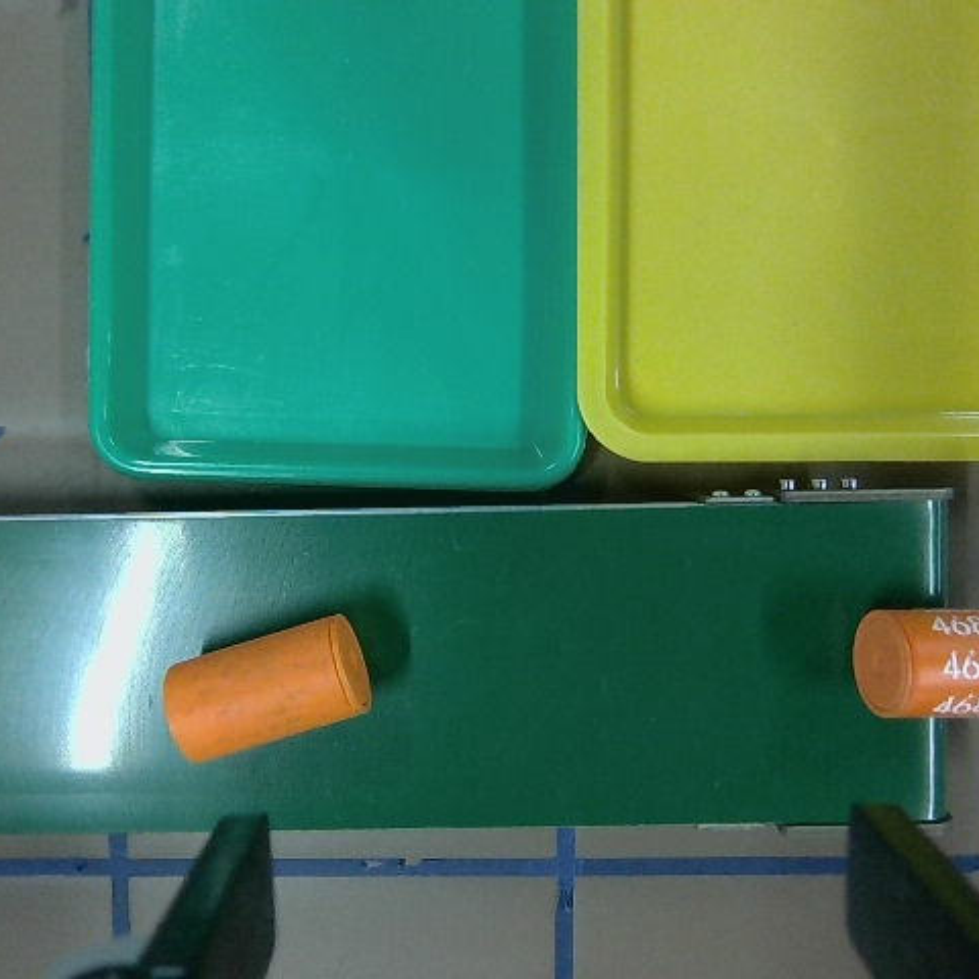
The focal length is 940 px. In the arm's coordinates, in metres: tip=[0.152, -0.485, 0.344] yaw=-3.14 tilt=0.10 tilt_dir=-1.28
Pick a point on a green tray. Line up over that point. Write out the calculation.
Green tray: pixel (331, 290)
Spot straight below the gripper: (529, 616)
Offset right in the image ≈ -0.102 m
Offset up in the image ≈ 0.167 m
Image right, in the arm's axes = (cos(yaw), sin(yaw)) = (cos(-3.14), sin(-3.14)) = (-1.000, -0.002)
Image up, in the arm's axes = (-sin(yaw), cos(yaw)) = (0.002, -1.000)
Move = offset right × image right + offset up × image up = -0.102 × (-1.000, -0.002) + 0.167 × (0.002, -1.000) = (0.102, -0.167) m
Target = tip + move = (0.152, -0.485) + (0.102, -0.167) = (0.254, -0.652) m
Length of the move = √(0.102² + (-0.167)²) = 0.196 m
Lined up to begin with (within 0.02 m)? 0.196 ≥ 0.02, so no
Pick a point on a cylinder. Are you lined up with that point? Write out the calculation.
Cylinder: pixel (920, 661)
Spot straight below the gripper: (529, 616)
Offset right in the image ≈ 0.170 m
Offset up in the image ≈ -0.017 m
Image right, in the arm's axes = (cos(yaw), sin(yaw)) = (cos(-3.14), sin(-3.14)) = (-1.000, -0.002)
Image up, in the arm's axes = (-sin(yaw), cos(yaw)) = (0.002, -1.000)
Move = offset right × image right + offset up × image up = 0.170 × (-1.000, -0.002) + (-0.017) × (0.002, -1.000) = (-0.170, 0.017) m
Target = tip + move = (0.152, -0.485) + (-0.170, 0.017) = (-0.018, -0.468) m
Length of the move = √((-0.170)² + 0.017²) = 0.171 m
Lined up (within 0.02 m)? 0.171 ≥ 0.02, so no
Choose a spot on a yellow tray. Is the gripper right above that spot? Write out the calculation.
Yellow tray: pixel (849, 204)
Spot straight below the gripper: (529, 616)
Offset right in the image ≈ 0.172 m
Offset up in the image ≈ 0.207 m
Image right, in the arm's axes = (cos(yaw), sin(yaw)) = (cos(-3.14), sin(-3.14)) = (-1.000, -0.002)
Image up, in the arm's axes = (-sin(yaw), cos(yaw)) = (0.002, -1.000)
Move = offset right × image right + offset up × image up = 0.172 × (-1.000, -0.002) + 0.207 × (0.002, -1.000) = (-0.172, -0.207) m
Target = tip + move = (0.152, -0.485) + (-0.172, -0.207) = (-0.020, -0.692) m
Length of the move = √((-0.172)² + (-0.207)²) = 0.269 m
Lined up (within 0.02 m)? 0.269 ≥ 0.02, so no
